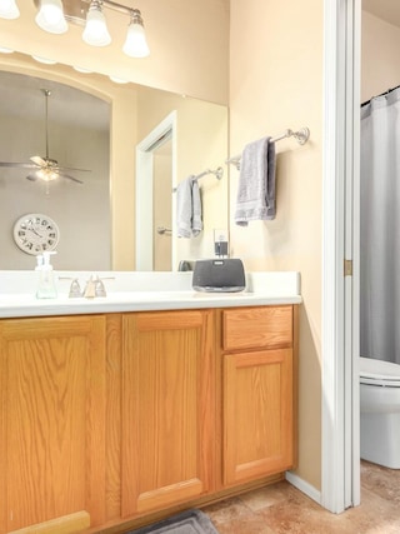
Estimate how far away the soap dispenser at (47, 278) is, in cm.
137.1
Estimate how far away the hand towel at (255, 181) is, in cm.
163.4
